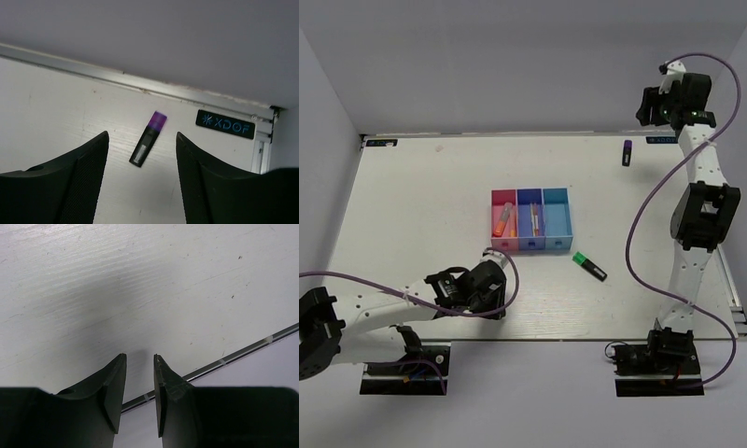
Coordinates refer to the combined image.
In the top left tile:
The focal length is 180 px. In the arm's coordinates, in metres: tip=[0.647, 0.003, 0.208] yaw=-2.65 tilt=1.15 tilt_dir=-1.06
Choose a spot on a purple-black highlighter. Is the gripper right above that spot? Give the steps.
Purple-black highlighter: at (148, 145)
Spot straight below the gripper: (149, 151)
Gap right in the image ≈ -0.001 m
Gap up in the image ≈ 0.009 m
Image right, in the arm's axes = (cos(yaw), sin(yaw)) = (cos(-2.65), sin(-2.65)) = (-0.882, -0.472)
Image up, in the arm's axes = (-sin(yaw), cos(yaw)) = (0.472, -0.882)
Move = gap right * image right + gap up * image up = -0.001 * (-0.882, -0.472) + 0.009 * (0.472, -0.882) = (0.005, -0.007) m
Goal = tip + move = (0.647, 0.003) + (0.005, -0.007) = (0.652, -0.004) m
Length of the move = sqrt(0.005^2 + (-0.007)^2) = 0.009 m
Lined up (within 0.02 m)? 0.009 < 0.02, so yes
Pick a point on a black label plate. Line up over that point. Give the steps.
Black label plate: at (225, 124)
Spot straight below the gripper: (149, 151)
Gap right in the image ≈ 0.145 m
Gap up in the image ≈ 0.051 m
Image right, in the arm's axes = (cos(yaw), sin(yaw)) = (cos(-2.65), sin(-2.65)) = (-0.882, -0.472)
Image up, in the arm's axes = (-sin(yaw), cos(yaw)) = (0.472, -0.882)
Move = gap right * image right + gap up * image up = 0.145 * (-0.882, -0.472) + 0.051 * (0.472, -0.882) = (-0.104, -0.113) m
Goal = tip + move = (0.647, 0.003) + (-0.104, -0.113) = (0.543, -0.110) m
Length of the move = sqrt((-0.104)^2 + (-0.113)^2) = 0.154 m
Already lined up (within 0.02 m)? 0.154 >= 0.02, so no
